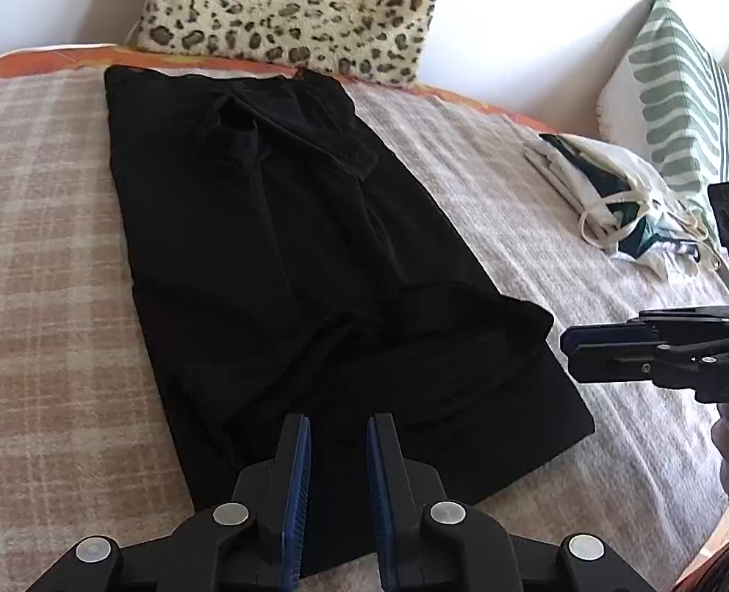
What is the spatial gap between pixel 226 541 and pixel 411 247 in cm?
24.8

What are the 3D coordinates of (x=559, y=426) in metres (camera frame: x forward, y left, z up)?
(0.241, -0.115, -0.075)

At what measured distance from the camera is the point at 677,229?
49.5 cm

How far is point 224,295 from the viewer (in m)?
0.215

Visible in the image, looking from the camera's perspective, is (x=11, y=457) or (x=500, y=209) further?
(x=500, y=209)

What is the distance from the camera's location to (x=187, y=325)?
0.197 m

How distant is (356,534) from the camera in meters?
0.163

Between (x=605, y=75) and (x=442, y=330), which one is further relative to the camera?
(x=605, y=75)

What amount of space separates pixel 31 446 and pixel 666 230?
0.643 m

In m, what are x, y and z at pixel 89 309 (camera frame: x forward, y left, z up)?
(0.190, 0.132, -0.006)

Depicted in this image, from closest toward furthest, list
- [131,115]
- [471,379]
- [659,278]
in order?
[471,379] < [131,115] < [659,278]

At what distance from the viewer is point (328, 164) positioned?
1.039ft

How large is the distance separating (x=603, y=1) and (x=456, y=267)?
80.3cm

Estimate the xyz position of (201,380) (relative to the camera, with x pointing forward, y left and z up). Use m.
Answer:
(0.176, 0.067, -0.035)

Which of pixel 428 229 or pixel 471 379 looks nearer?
pixel 471 379

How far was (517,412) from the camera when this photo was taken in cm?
23.7

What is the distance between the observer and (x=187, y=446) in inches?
6.33

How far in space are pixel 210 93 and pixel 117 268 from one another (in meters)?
0.198

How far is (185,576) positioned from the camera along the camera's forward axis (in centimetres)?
5.7

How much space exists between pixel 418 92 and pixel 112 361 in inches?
21.18

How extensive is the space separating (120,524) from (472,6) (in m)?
0.789

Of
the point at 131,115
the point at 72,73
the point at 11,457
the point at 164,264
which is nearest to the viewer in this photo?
the point at 11,457

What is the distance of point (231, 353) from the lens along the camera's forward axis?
196 mm
